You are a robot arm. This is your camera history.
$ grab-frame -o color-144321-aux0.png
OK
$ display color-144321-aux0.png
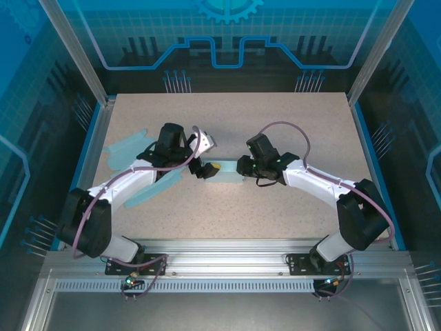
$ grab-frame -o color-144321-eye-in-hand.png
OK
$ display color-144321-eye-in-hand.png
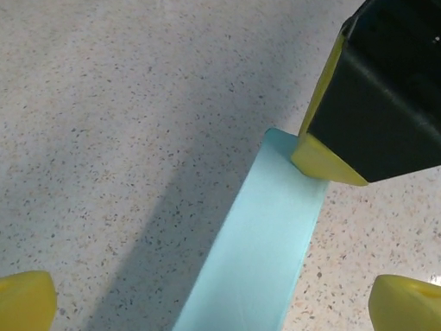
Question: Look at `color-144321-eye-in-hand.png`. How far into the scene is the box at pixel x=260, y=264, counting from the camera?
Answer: About 15.7 cm from the camera.

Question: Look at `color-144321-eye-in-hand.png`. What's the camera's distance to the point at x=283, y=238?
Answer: Roughly 16.3 cm from the viewpoint.

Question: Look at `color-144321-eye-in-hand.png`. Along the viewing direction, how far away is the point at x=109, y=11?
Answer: It's 43.3 cm away.

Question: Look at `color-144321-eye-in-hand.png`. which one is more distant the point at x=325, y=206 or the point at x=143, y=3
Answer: The point at x=143, y=3 is farther.

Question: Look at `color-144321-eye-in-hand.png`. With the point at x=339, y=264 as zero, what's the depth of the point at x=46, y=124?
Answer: 8.0 cm more distance.

